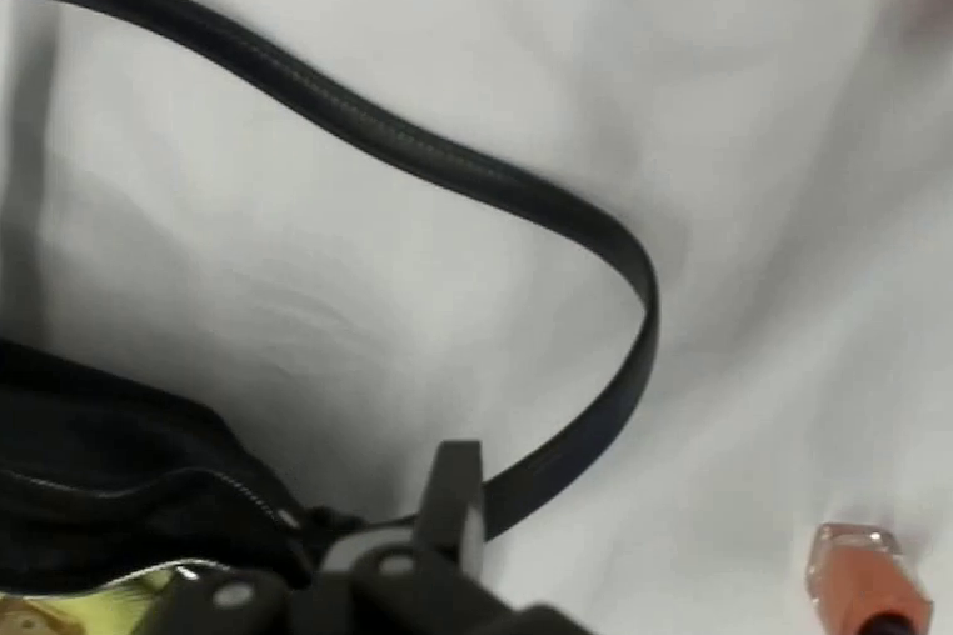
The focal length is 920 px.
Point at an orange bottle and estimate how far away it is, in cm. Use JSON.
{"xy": [869, 595], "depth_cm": 29.3}
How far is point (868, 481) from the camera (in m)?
0.318
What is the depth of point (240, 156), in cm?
28.5
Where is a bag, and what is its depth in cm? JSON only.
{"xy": [41, 416], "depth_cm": 23.5}
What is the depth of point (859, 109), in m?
0.276
